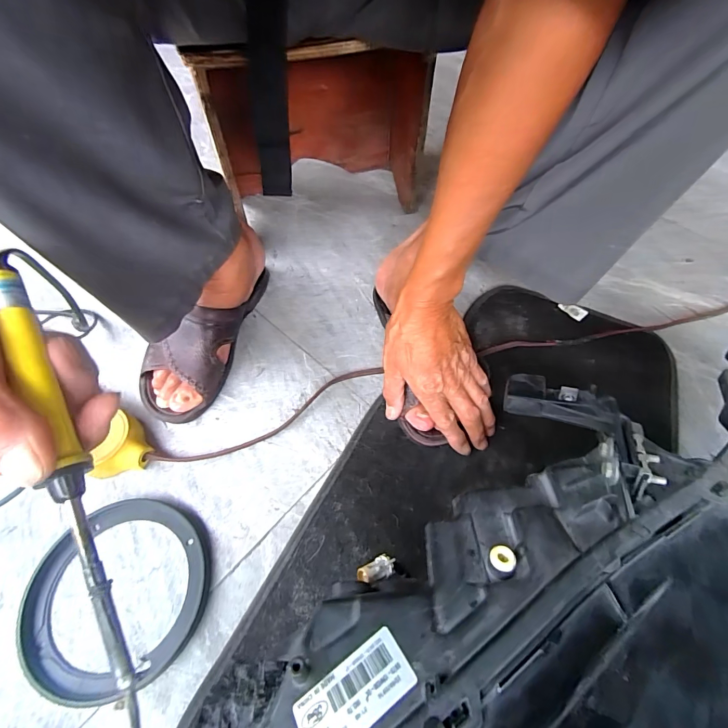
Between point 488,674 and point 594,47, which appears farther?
point 594,47

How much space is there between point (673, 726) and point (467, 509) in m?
0.127

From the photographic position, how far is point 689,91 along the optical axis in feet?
0.828

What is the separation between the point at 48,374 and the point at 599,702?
0.297 metres

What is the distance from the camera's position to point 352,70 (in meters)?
0.513

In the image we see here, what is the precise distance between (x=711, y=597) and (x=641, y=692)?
0.059 metres

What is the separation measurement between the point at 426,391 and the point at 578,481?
159 mm

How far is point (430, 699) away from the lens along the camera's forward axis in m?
0.177

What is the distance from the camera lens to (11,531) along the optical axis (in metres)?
0.379

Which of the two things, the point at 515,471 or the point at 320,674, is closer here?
the point at 320,674

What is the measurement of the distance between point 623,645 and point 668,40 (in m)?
0.346

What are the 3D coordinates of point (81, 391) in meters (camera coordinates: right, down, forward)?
(-0.147, 0.014, 0.200)

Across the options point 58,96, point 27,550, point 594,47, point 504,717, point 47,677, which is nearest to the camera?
point 504,717

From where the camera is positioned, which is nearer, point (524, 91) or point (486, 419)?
point (524, 91)

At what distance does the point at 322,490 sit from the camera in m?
0.402

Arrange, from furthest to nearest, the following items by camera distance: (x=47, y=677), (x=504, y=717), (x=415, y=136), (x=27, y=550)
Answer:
(x=415, y=136), (x=27, y=550), (x=47, y=677), (x=504, y=717)

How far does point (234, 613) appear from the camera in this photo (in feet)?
1.150

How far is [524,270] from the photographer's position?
39.4 centimetres

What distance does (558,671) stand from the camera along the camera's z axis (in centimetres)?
17.9

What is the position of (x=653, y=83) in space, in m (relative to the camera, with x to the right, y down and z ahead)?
(0.194, -0.187, 0.256)

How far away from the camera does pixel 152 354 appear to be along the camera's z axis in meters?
0.459

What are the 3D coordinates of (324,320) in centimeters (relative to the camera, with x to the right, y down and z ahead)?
(-5.5, -6.1, 53.0)

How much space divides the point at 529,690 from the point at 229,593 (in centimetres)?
28.1
